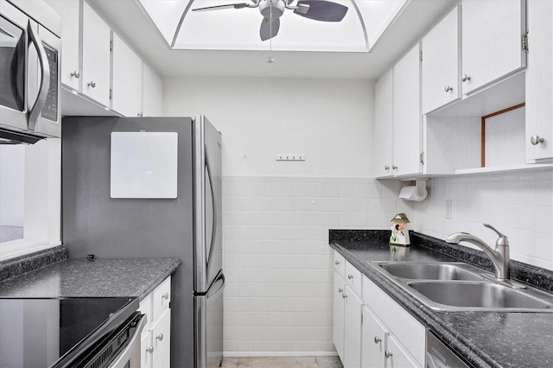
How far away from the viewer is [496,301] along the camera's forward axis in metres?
1.50

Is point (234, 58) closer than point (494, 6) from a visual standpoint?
No

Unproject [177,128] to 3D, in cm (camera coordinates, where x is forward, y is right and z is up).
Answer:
(207, -60, 34)

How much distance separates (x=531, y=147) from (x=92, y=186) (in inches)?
85.0

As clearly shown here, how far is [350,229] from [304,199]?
47 centimetres

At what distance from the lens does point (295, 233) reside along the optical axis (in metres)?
2.88

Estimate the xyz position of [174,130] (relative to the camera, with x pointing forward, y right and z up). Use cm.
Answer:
(206, -63, 33)

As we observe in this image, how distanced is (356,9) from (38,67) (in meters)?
1.92

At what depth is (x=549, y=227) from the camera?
147cm

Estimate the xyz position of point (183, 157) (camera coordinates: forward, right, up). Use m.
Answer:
(2.07, -0.57, 0.16)

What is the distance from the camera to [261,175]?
2887 millimetres

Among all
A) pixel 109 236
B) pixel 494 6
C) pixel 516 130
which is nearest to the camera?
pixel 494 6

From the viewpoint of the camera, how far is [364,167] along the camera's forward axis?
2934 mm

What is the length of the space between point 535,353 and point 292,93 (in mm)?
2445

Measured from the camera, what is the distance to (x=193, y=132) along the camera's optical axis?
6.83 ft

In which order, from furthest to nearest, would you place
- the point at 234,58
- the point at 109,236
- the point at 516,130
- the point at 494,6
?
1. the point at 234,58
2. the point at 109,236
3. the point at 516,130
4. the point at 494,6

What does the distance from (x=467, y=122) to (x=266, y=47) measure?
1363 millimetres

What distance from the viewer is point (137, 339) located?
126 cm

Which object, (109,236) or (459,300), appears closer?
(459,300)

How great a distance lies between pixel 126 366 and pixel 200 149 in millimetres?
1221

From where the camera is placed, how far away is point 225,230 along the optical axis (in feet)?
9.35

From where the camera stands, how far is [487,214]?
6.22 feet

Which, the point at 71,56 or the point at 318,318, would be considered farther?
the point at 318,318
